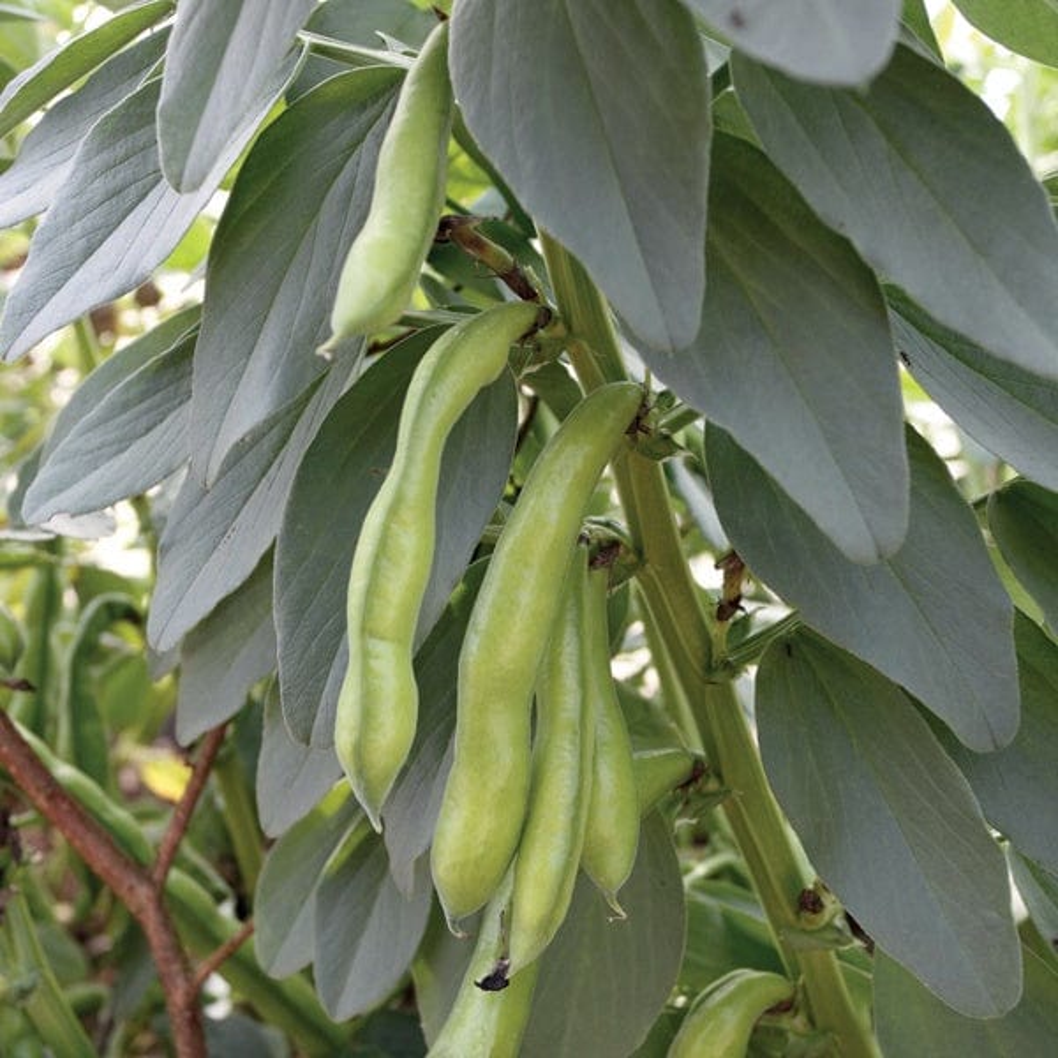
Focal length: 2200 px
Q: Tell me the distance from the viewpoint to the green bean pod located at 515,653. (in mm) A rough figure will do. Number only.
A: 517
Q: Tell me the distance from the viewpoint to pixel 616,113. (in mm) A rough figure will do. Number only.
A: 480
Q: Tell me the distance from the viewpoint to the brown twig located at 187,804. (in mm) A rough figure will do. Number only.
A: 800
